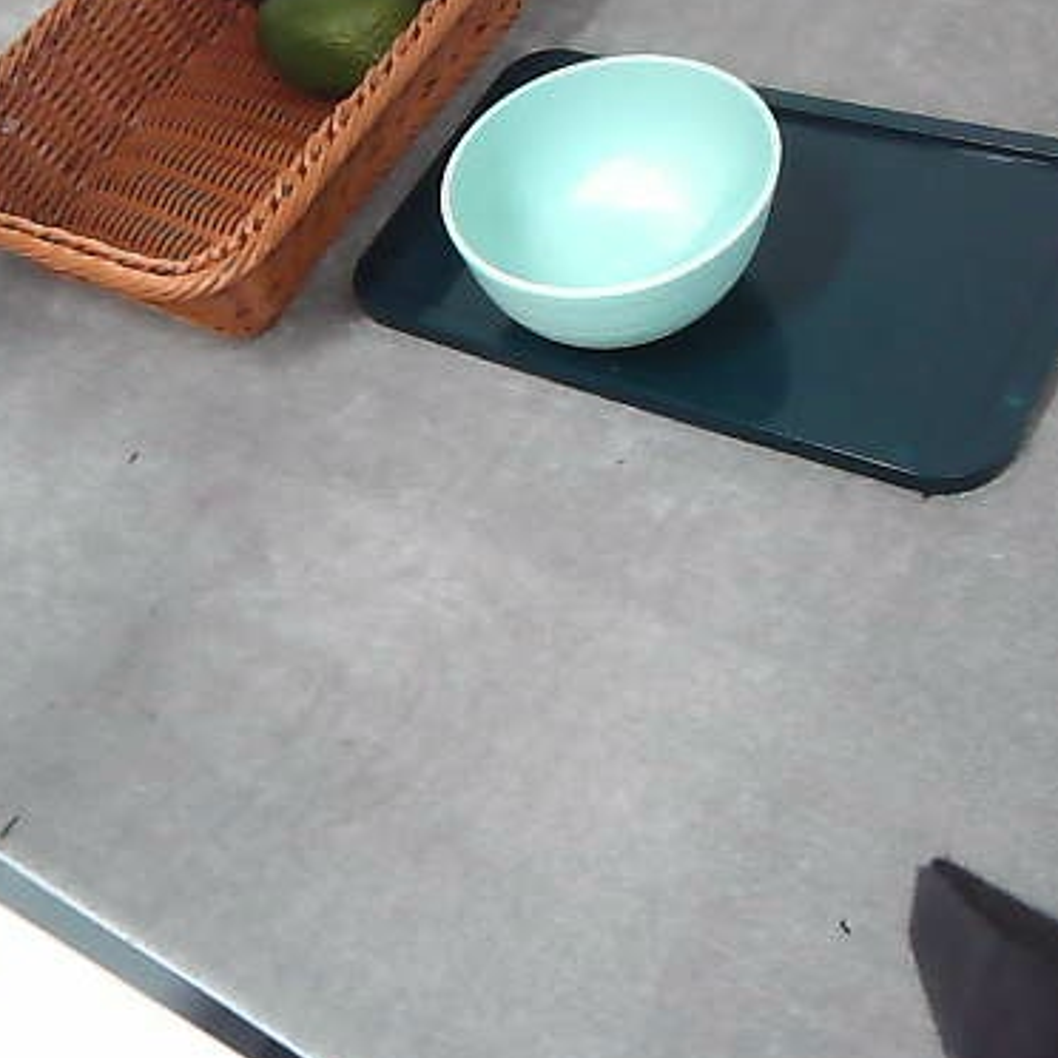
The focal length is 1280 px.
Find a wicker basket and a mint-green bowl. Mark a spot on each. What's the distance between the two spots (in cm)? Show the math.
Wicker basket: pixel (129, 146), depth ≈ 60.5 cm
Mint-green bowl: pixel (610, 189), depth ≈ 50.6 cm
Offset across the image ≈ 21.9 cm
Depth offset = 60.5 − 50.6 = 9.9 cm
Straight-line distance = √(offset across the image² + depth offset²) = √(21.9² + 9.9²) = 24.0 cm
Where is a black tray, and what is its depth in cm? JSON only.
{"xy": [888, 342], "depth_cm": 45.6}
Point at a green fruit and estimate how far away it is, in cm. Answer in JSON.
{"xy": [334, 15], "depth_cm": 54.3}
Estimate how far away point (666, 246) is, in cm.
49.8
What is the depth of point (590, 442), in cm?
47.0
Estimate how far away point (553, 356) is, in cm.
48.8
